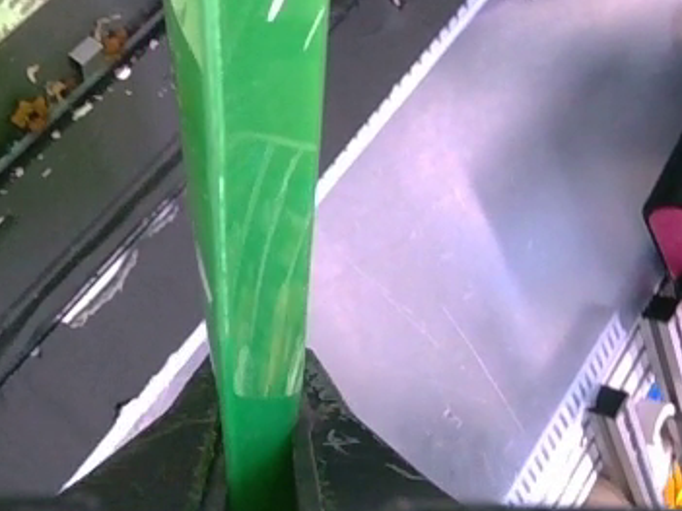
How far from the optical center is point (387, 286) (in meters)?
0.513

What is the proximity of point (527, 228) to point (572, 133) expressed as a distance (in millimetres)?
85

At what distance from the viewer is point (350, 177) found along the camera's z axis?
1.543 ft

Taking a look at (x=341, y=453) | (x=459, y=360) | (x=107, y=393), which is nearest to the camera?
(x=341, y=453)

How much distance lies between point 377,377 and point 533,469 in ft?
0.778

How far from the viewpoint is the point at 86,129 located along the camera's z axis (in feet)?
1.144

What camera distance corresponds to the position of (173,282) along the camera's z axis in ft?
1.283

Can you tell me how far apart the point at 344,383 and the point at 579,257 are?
0.905 ft

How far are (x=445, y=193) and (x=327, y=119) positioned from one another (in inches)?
4.74

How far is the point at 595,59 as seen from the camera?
650mm

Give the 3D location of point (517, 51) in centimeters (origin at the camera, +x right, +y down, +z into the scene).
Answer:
(11.8, -13.7, 57.2)

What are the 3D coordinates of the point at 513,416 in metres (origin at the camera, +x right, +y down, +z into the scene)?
(0.131, 0.124, 0.652)

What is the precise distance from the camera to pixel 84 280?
358 millimetres

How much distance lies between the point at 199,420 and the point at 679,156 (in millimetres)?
737

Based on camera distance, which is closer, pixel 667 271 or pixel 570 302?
pixel 570 302

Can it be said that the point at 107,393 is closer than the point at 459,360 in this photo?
Yes

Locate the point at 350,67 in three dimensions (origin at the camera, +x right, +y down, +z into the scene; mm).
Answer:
(4, -102, 454)

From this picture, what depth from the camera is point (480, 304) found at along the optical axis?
591mm

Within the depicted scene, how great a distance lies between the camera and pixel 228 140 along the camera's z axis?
0.074 metres

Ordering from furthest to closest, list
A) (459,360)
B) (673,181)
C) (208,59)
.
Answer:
(673,181), (459,360), (208,59)

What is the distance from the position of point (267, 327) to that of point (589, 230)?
63.8 centimetres

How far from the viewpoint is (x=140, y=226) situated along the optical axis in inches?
14.75

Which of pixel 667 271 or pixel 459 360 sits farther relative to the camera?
pixel 667 271
